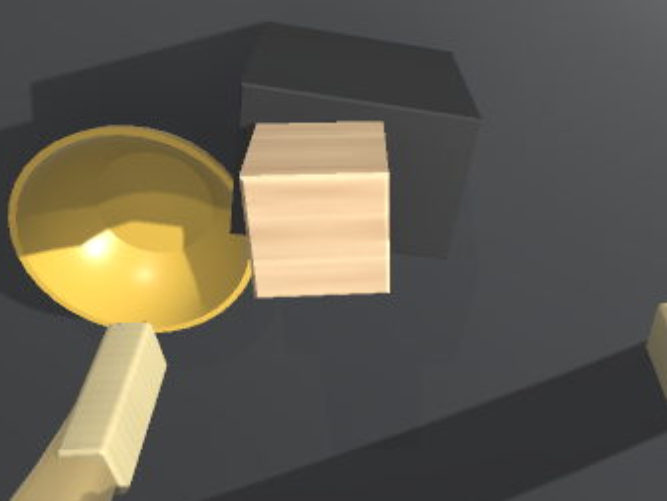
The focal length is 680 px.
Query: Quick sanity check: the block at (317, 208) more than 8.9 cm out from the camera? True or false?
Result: true
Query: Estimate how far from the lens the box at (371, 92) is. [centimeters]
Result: around 23.3 cm
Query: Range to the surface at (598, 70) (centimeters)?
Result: around 29.8 cm
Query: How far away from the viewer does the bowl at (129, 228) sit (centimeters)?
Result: around 34.5 cm
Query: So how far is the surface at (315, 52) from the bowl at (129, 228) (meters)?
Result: around 0.138 m
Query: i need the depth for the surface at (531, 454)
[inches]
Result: around 17.0 in
